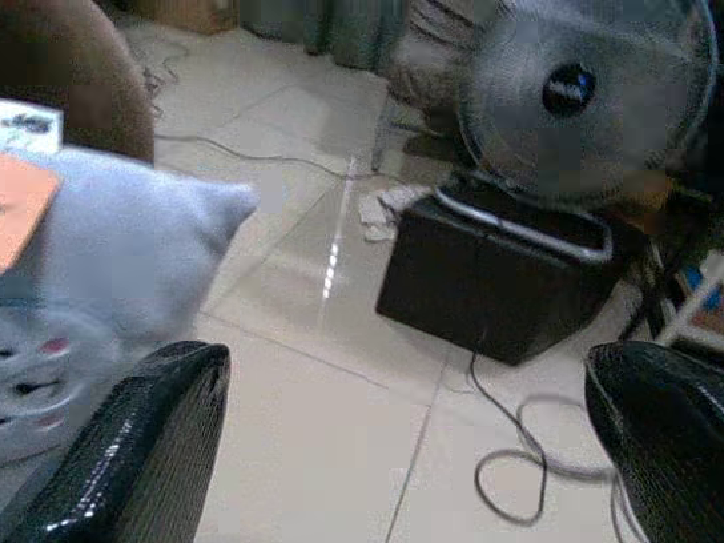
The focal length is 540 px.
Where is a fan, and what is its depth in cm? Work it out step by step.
Pixel: (584, 96)
Endpoints: (461, 103), (708, 103)
Span in the image = 708 - 461 = 247 px
Real span ≈ 43.7 cm
Distance from the camera = focal length * real span / span in the image = 540 * 43.7 / 247 = 95.5 cm
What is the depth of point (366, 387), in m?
1.124
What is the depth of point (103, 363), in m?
0.241
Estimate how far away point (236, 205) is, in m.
0.271
